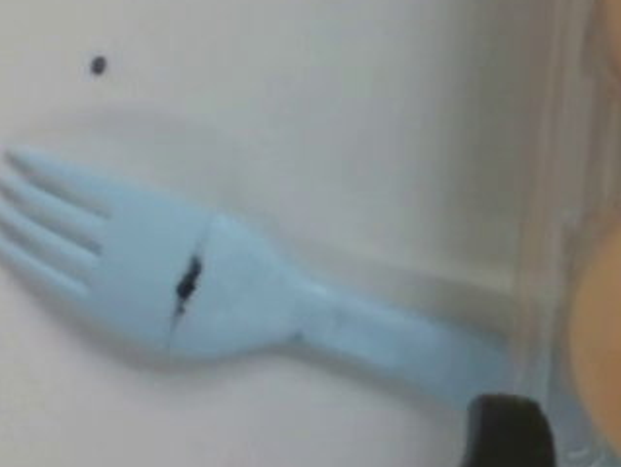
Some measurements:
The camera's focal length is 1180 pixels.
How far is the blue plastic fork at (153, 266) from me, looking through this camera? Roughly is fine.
7 inches

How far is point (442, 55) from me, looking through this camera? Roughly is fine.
7 inches

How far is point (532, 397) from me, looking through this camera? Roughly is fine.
8 inches

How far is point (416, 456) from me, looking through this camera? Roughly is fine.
8 inches

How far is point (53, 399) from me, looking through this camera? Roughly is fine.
8 inches

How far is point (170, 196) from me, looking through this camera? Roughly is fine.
7 inches

